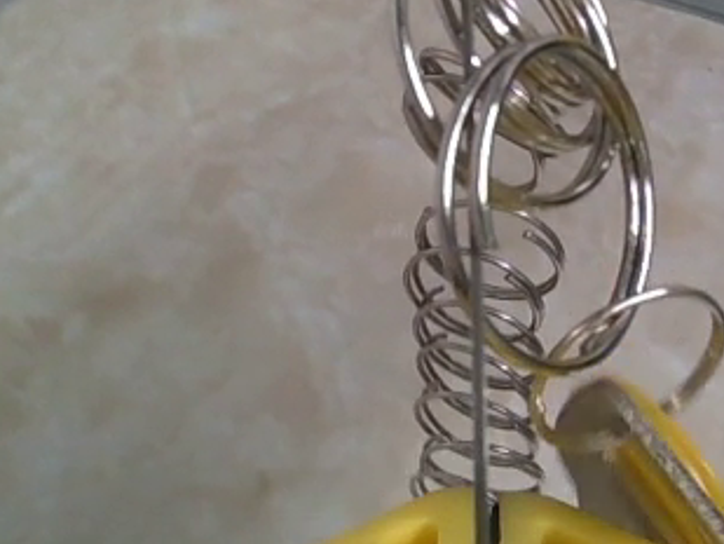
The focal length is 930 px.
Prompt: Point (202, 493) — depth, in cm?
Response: About 41.3 cm

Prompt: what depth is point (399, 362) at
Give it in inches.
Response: About 17.3 in

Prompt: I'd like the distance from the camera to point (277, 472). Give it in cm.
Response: About 41.4 cm

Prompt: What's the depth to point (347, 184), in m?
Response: About 0.507 m

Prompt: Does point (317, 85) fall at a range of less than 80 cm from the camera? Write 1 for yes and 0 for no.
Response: 1

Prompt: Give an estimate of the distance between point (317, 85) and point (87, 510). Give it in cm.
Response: About 27.0 cm

